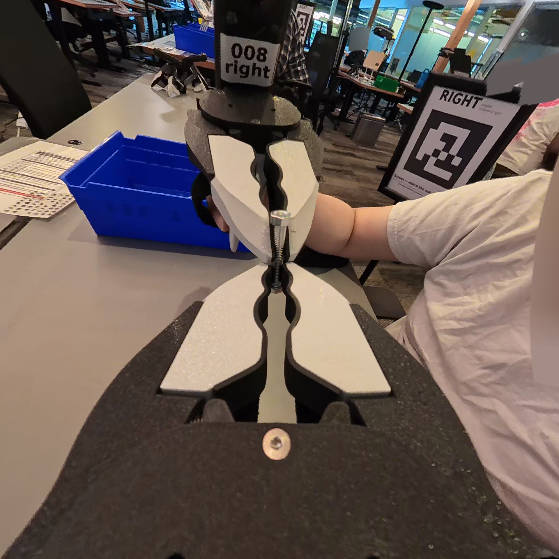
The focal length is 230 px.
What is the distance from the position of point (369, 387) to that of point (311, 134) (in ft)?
0.566

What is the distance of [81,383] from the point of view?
251 millimetres

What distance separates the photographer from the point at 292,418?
273 millimetres

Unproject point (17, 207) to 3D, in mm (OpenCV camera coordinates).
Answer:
(-449, -123, 401)

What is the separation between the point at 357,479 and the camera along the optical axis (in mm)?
45

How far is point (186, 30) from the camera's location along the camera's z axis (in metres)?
1.412

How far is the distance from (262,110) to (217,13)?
5.2cm

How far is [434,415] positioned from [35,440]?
323 millimetres

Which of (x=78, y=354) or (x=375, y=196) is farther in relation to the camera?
(x=375, y=196)

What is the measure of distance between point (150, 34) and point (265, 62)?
21.386 feet

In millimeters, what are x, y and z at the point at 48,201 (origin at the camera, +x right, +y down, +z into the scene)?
(-421, -142, 428)

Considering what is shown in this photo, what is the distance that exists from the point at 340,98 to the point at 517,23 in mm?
3338

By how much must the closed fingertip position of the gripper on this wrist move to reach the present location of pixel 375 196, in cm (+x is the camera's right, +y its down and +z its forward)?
(103.9, -88.8, 239.3)

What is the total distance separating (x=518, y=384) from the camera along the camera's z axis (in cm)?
25.7

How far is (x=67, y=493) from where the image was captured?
4.5 centimetres

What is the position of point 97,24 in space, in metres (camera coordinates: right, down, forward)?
(-2.593, -3.636, 3.345)

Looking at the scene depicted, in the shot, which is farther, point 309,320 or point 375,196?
point 375,196

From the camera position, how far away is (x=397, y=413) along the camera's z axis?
0.059m

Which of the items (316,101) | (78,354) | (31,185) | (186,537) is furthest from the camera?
(316,101)

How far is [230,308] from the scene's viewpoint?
92mm

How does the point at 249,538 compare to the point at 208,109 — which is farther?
the point at 208,109

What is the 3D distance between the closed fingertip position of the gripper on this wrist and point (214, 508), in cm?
11.4

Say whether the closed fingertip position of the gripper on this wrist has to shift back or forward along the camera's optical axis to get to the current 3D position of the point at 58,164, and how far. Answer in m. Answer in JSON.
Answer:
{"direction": "forward", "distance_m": 0.369}

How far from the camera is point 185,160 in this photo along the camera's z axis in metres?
0.501

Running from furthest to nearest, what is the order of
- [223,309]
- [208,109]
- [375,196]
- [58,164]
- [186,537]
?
[375,196], [58,164], [208,109], [223,309], [186,537]

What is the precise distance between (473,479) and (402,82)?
635.0 centimetres

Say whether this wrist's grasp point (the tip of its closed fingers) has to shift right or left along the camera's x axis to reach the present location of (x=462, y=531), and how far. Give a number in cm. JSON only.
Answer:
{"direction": "right", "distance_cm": 3.2}
